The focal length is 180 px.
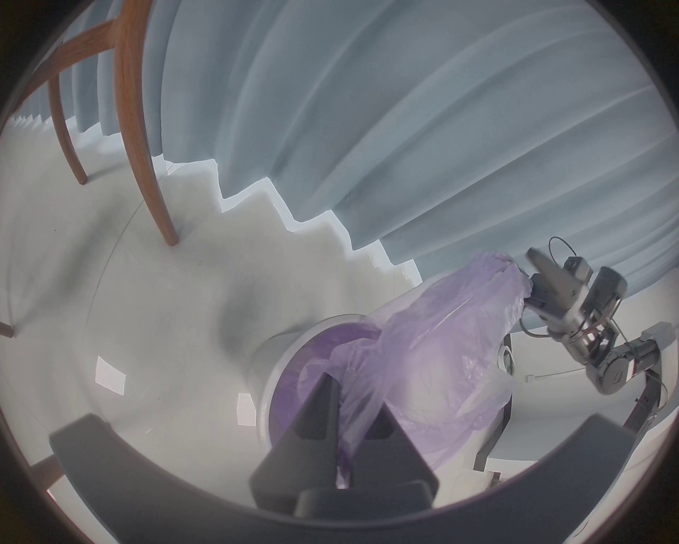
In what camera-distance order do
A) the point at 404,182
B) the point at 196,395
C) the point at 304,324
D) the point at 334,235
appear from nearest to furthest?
the point at 196,395, the point at 404,182, the point at 304,324, the point at 334,235

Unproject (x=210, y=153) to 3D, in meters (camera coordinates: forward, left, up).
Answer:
(0.347, 0.320, 0.295)

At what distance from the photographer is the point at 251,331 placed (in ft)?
1.169

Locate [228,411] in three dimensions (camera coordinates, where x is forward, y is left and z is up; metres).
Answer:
(0.275, 0.220, -0.274)

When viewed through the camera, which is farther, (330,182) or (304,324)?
(304,324)

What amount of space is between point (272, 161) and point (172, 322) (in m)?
0.423

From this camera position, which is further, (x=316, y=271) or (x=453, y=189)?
(x=316, y=271)

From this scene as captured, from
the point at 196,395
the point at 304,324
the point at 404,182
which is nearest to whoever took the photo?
the point at 196,395

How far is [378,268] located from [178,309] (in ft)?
1.951

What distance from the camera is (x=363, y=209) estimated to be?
476 mm

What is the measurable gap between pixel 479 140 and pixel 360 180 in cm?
28.0

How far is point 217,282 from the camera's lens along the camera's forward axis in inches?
13.49

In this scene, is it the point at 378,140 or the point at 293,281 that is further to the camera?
the point at 293,281

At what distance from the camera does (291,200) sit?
1.453 feet

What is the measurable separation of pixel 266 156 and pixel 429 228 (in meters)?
0.465

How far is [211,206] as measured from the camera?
0.370 metres

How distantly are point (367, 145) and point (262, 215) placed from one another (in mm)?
311

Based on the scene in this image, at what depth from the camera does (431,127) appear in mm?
274

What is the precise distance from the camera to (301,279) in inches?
18.16

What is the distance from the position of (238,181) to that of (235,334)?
13.10 inches

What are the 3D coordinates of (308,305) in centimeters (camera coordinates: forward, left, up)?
(45.4, 7.8, -8.4)

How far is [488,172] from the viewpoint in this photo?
249mm

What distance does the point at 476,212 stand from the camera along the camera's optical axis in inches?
15.00
